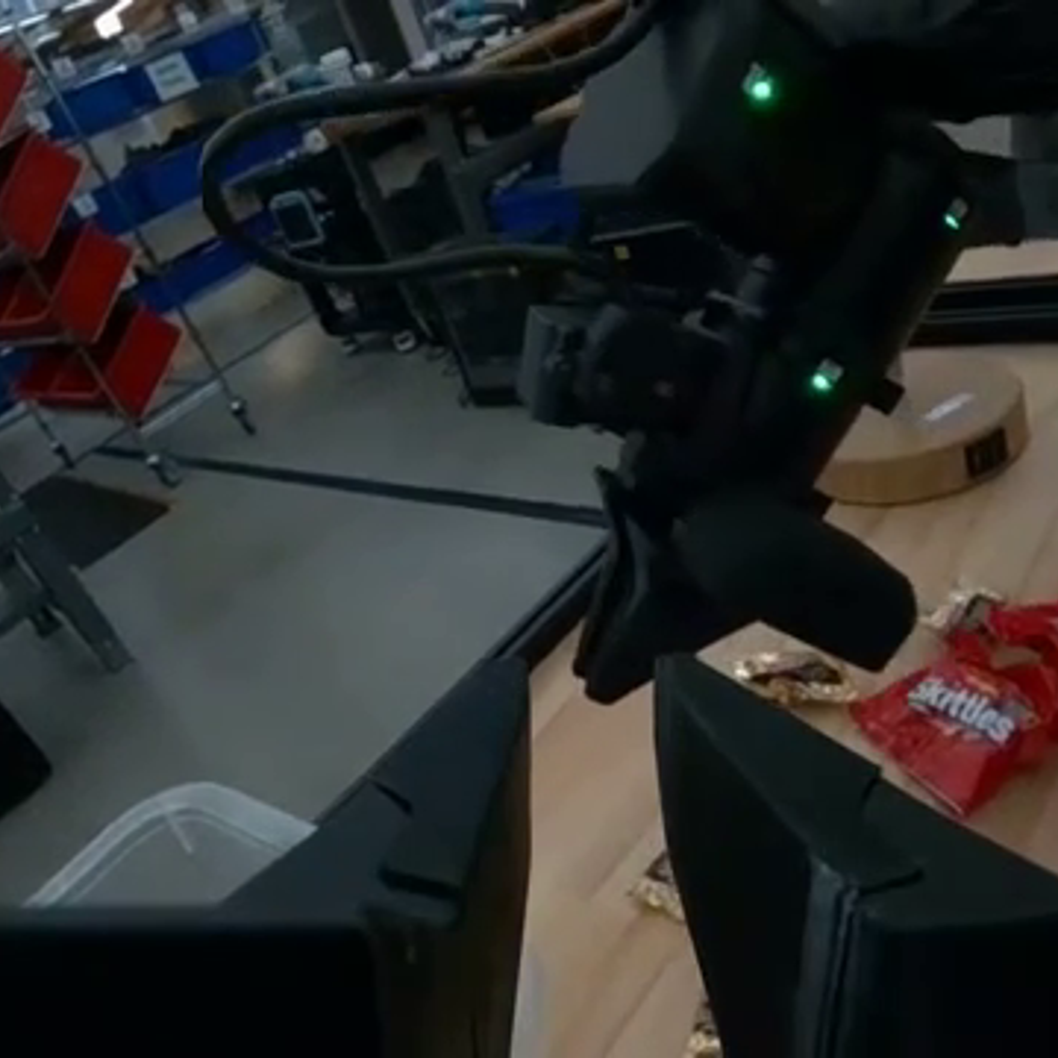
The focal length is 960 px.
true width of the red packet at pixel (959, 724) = 6 centimeters
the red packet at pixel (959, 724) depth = 40 centimeters
